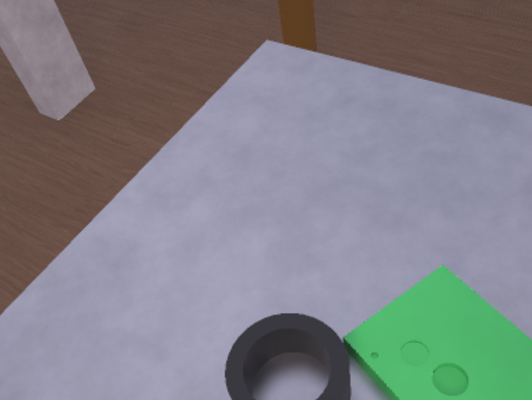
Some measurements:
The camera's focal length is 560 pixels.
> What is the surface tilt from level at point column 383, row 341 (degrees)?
0°
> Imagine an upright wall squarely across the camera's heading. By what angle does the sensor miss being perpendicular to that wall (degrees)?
42°
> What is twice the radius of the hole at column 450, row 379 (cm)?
3.0 cm
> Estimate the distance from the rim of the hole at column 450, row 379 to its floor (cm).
0.8 cm
